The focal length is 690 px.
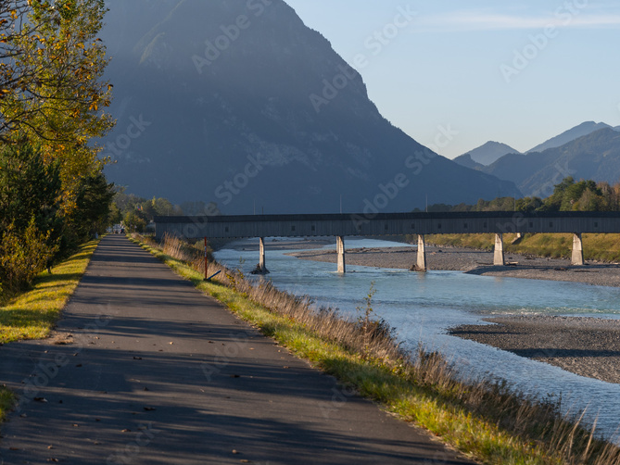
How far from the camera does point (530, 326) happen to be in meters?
41.9

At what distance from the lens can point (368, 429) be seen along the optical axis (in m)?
10.1

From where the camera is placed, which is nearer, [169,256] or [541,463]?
[541,463]

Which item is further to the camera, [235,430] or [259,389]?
[259,389]

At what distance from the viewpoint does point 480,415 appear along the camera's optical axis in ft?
37.5

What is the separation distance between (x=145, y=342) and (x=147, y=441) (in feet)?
26.3

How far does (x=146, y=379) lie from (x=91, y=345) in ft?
12.7

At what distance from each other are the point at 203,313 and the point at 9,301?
10.1 meters

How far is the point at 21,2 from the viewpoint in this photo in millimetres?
14815

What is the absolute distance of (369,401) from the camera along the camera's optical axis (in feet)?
38.6

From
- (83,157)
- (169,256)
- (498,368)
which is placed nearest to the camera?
(498,368)

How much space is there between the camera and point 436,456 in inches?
353

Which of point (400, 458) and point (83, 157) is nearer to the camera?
point (400, 458)

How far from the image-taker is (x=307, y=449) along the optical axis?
29.6 ft

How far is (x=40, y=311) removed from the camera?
68.9 ft

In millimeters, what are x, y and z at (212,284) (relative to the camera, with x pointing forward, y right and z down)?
(31758, -4488, 2405)

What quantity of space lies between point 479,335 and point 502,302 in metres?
20.6

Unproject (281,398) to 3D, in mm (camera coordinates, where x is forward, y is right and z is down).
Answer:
(11653, -485, 2785)

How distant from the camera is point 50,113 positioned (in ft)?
91.7

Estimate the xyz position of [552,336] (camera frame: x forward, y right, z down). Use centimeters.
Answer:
(3787, 1319, 565)

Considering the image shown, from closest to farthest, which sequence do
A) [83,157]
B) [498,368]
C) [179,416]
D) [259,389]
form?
[179,416], [259,389], [498,368], [83,157]

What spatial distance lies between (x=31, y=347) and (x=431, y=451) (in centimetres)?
1002

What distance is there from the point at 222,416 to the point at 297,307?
52.0ft
